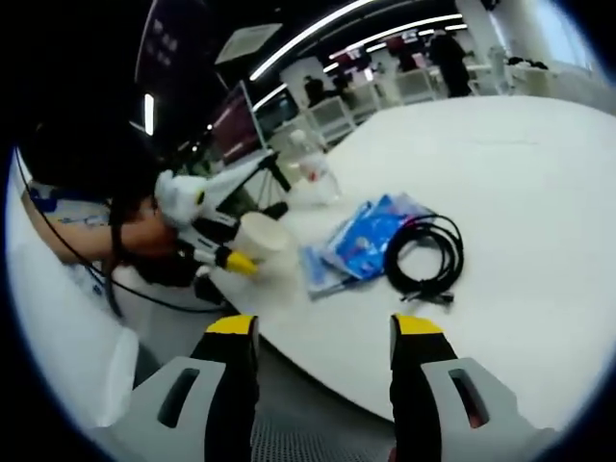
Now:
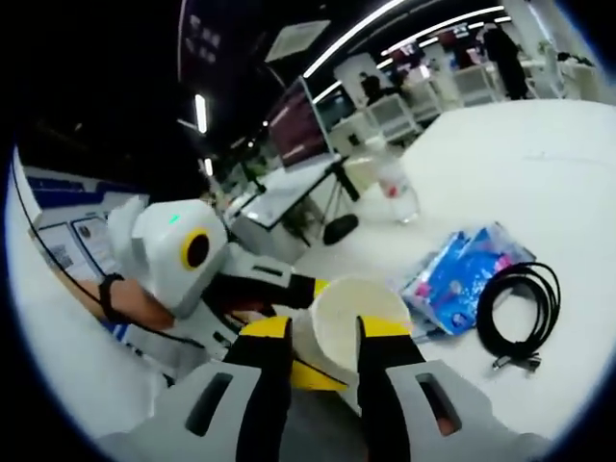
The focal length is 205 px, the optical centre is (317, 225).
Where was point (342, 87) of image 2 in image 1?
[287, 89]
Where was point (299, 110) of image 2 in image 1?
[239, 110]
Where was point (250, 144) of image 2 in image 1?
[194, 149]
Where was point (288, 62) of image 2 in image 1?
[235, 65]
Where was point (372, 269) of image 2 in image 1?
[297, 242]
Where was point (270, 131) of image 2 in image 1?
[214, 132]
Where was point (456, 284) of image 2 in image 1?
[363, 240]
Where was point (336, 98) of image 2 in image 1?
[280, 101]
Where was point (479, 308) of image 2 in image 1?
[385, 256]
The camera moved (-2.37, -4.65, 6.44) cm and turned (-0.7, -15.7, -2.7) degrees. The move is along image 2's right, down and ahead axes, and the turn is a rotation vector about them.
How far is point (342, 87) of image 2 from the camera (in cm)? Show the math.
Match in image 1: (287, 89)
Lens distortion: too large to triangulate
Depth by eye ≈ 363.6 cm
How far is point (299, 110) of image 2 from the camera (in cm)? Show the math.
Match in image 1: (239, 110)
Lens distortion: too large to triangulate
Depth by eye ≈ 49.6 cm
